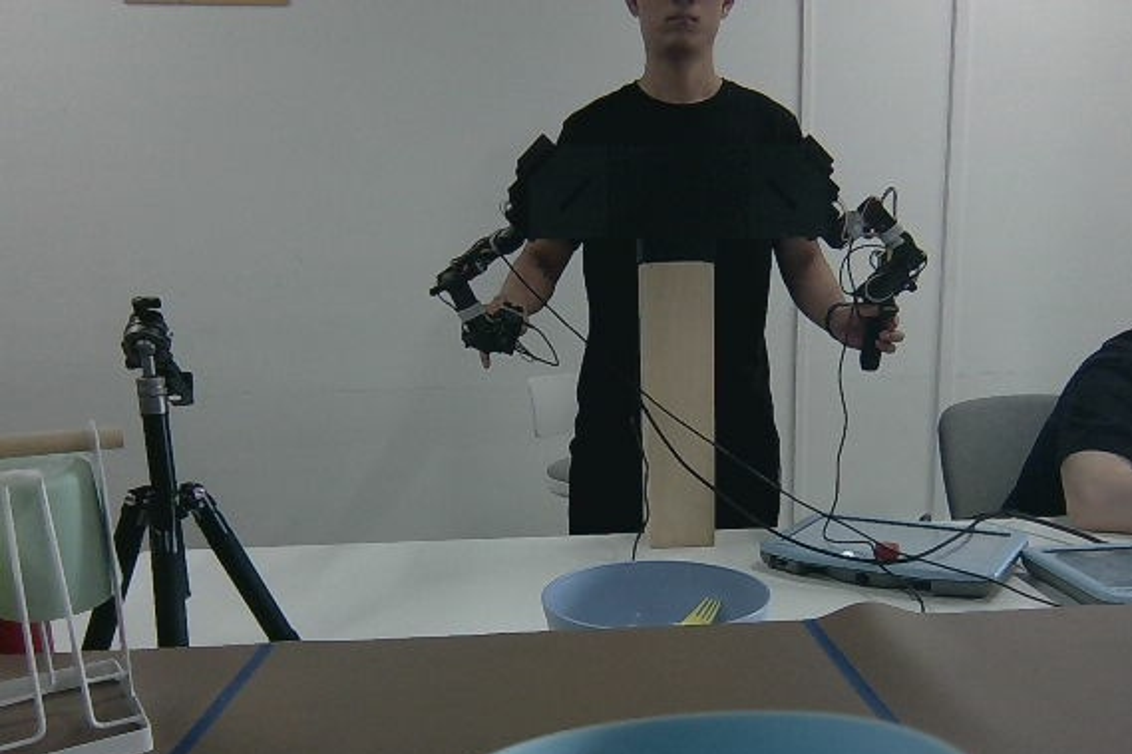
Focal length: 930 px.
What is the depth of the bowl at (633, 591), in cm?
81.0
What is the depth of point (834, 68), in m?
2.43
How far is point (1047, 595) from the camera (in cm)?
105.2
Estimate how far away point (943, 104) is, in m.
2.48
